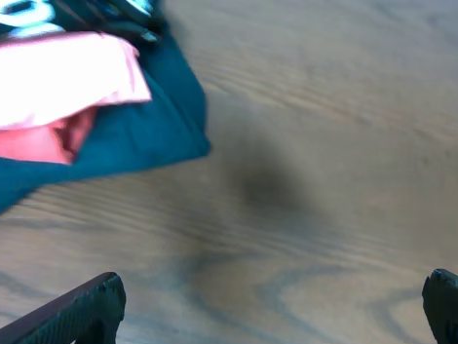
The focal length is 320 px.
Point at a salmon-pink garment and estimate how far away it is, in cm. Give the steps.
Position in the image: (35, 81)
Edges: (56, 36), (56, 162)
Apparent size = 162 - 36 = 126 px
Actual size: about 9.2 cm
Depth = focal length * actual size / apparent size = 320 * 9.2 / 126 = 23.4 cm
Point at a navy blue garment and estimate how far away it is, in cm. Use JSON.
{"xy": [146, 135], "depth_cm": 29.1}
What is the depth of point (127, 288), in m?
0.276
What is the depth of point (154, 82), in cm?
29.9
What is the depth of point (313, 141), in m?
0.378
